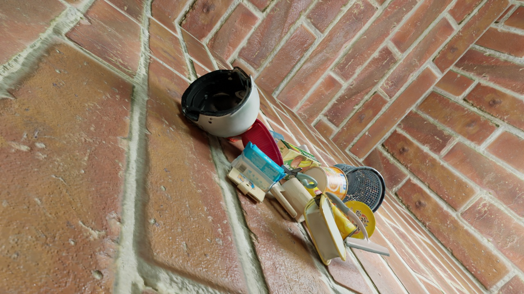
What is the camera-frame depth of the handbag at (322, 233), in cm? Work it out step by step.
Edge pixels: (321, 193), (344, 261)
True span across the line of sight ≈ 19.2 cm
Span in the image = √((344 − 321)² + (261 − 193)²) = 72 px
Focal length ≈ 380 px
Distance from the camera = focal length × true span ÷ span in the image = 380 × 19.2 ÷ 72 = 101.3 cm
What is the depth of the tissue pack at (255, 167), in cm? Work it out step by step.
Edge pixels: (244, 147), (282, 178)
True span across the line of sight ≈ 14.0 cm
Span in the image = √((282 − 244)² + (178 − 147)²) = 49 px
Distance from the camera = focal length × true span ÷ span in the image = 380 × 14.0 ÷ 49 = 108.6 cm
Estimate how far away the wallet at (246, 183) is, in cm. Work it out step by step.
Edge pixels: (228, 172), (263, 200)
True span across the line of sight ≈ 11.8 cm
Span in the image = √((263 − 228)² + (200 − 172)²) = 45 px
Distance from the camera = focal length × true span ÷ span in the image = 380 × 11.8 ÷ 45 = 99.6 cm
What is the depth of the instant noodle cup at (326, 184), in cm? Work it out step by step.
Edge pixels: (303, 172), (347, 189)
True span across the line of sight ≈ 17.0 cm
Span in the image = √((347 − 303)² + (189 − 172)²) = 47 px
Distance from the camera = focal length × true span ÷ span in the image = 380 × 17.0 ÷ 47 = 137.4 cm
